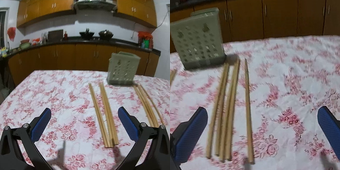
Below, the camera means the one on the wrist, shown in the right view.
In this picture, how far from the camera is the holder near (199, 42)? Use a full sentence.
=> From the viewpoint of this photo, the holder near (199, 42) is 309 mm away.
Is the surface at (221, 3) further away from the camera than the surface at (310, 31)?
=> no
Of the surface at (339, 70) and the surface at (268, 31), which has the smaller depth? Use a full sentence.
=> The surface at (339, 70) and the surface at (268, 31) differ in depth, and the closer of them is the surface at (339, 70).
Give me the depth of the surface at (274, 75). Use a full sentence.
=> The depth of the surface at (274, 75) is 310 mm.
At what distance from the camera does the surface at (265, 122) appear? Use a full sentence.
=> The distance from the camera to the surface at (265, 122) is 216 mm.
Compute the depth of the surface at (294, 31) in camera coordinates. Use a full sentence.
=> The surface at (294, 31) sits 1490 mm from the camera.
Please determine how far apart the holder near (199, 42) and the surface at (339, 70) are. Use a full sentence.
=> Going straight from the holder near (199, 42) to the surface at (339, 70) covers 373 mm.
